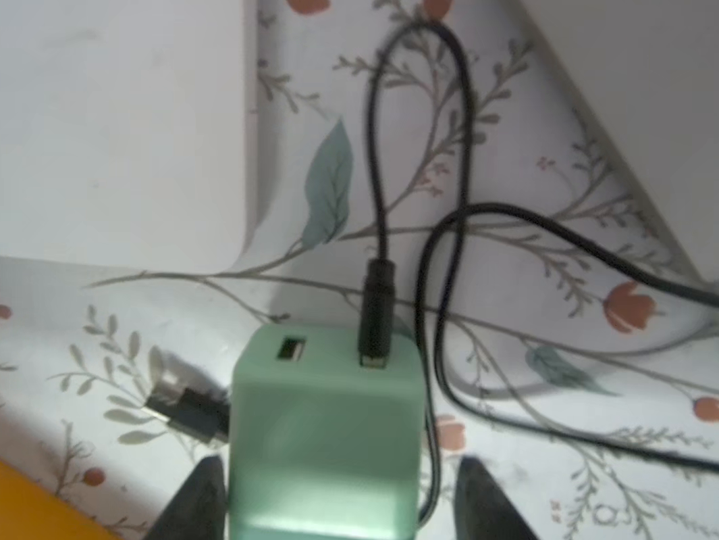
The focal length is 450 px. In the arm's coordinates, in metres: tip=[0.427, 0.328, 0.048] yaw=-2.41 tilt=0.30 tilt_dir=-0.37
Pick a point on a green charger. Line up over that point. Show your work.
Green charger: at (322, 436)
Going straight down, the gripper lands at: (343, 488)
Gap right in the image ≈ -0.003 m
Gap up in the image ≈ 0.015 m
Image right, in the arm's axes = (cos(yaw), sin(yaw)) = (cos(-2.41), sin(-2.41)) = (-0.744, -0.668)
Image up, in the arm's axes = (-sin(yaw), cos(yaw)) = (0.668, -0.744)
Move = gap right * image right + gap up * image up = -0.003 * (-0.744, -0.668) + 0.015 * (0.668, -0.744) = (0.012, -0.009) m
Target = tip + move = (0.427, 0.328) + (0.012, -0.009) = (0.439, 0.319) m
Distance to move = sqrt(0.012^2 + (-0.009)^2) = 0.015 m
Lined up to begin with (within 0.02 m)? 0.015 < 0.02, so yes
